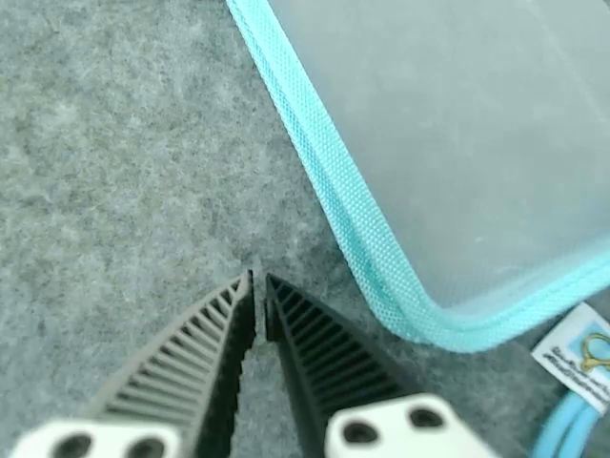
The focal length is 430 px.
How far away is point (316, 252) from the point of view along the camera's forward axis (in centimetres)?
15.3

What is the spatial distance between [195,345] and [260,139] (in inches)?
3.50

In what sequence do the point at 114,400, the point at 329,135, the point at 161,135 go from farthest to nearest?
the point at 161,135 → the point at 329,135 → the point at 114,400

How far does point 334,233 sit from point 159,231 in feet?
0.202

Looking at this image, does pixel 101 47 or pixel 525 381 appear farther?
pixel 101 47

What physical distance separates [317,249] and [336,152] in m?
0.036

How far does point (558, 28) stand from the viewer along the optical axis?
182 millimetres

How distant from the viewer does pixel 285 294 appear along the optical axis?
0.401 ft

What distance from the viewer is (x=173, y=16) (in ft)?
0.573

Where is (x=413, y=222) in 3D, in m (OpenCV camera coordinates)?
(0.040, -0.003, 0.157)

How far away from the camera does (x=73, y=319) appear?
143 millimetres

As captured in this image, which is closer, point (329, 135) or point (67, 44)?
point (329, 135)

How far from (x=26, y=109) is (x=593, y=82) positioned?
8.80 inches

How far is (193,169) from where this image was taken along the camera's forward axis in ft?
0.519

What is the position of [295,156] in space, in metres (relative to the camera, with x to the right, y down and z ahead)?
(-0.003, -0.027, 0.161)

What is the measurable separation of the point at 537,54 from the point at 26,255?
209 millimetres

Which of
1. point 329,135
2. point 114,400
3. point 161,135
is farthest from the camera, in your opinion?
point 161,135

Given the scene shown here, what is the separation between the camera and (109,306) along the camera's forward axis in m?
0.145

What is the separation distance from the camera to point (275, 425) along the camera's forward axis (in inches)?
5.39

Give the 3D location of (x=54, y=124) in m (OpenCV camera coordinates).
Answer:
(-0.092, -0.039, 0.160)

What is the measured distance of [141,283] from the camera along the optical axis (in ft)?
0.482

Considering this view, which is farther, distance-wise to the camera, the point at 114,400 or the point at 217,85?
the point at 217,85

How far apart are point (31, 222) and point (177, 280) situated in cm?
5.5
